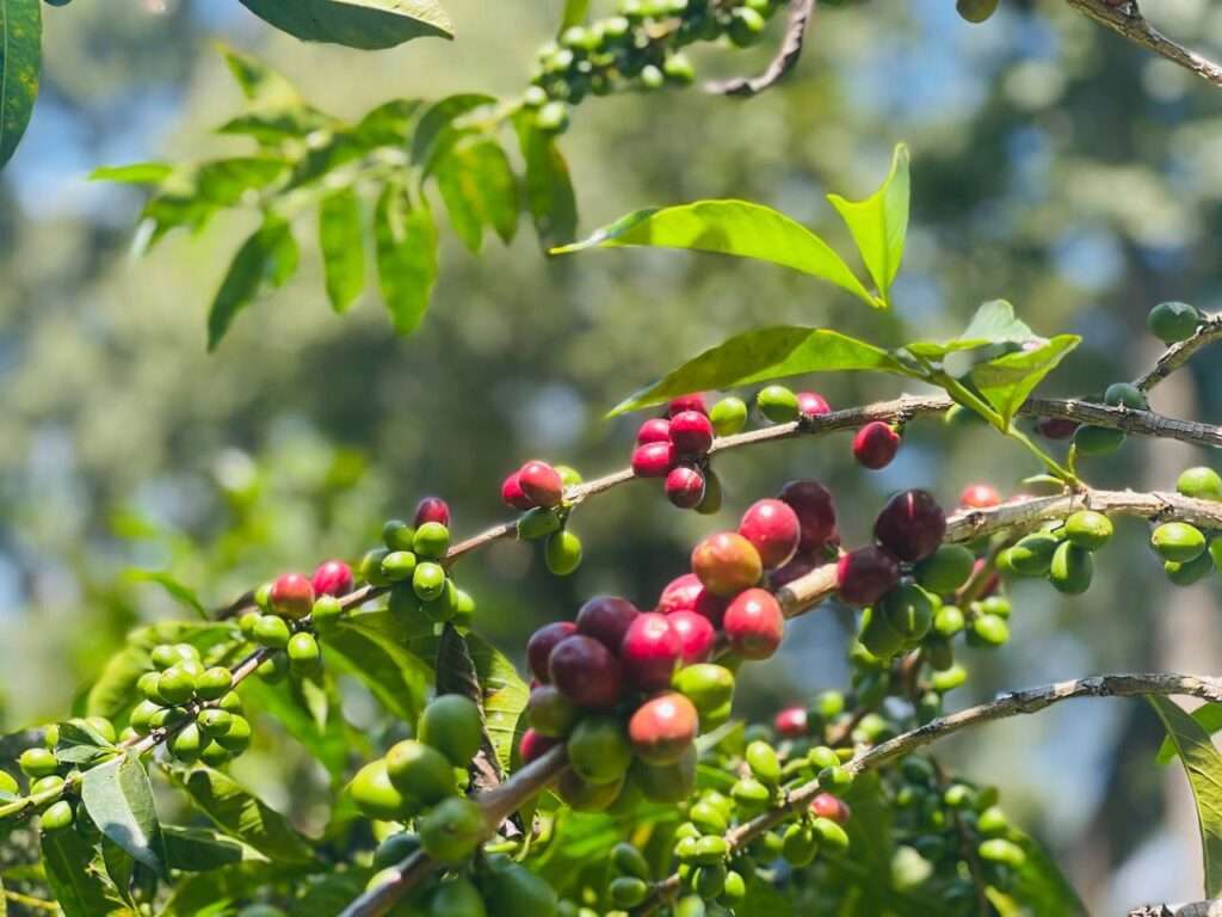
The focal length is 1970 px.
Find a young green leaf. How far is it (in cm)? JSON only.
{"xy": [728, 238], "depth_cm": 40.0}
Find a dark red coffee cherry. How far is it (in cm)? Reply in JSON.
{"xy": [911, 525], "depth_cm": 41.0}
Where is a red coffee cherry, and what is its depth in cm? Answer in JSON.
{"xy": [650, 652], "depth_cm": 35.7}
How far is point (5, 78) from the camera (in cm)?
42.9
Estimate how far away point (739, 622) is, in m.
0.372
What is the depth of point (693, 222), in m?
0.396
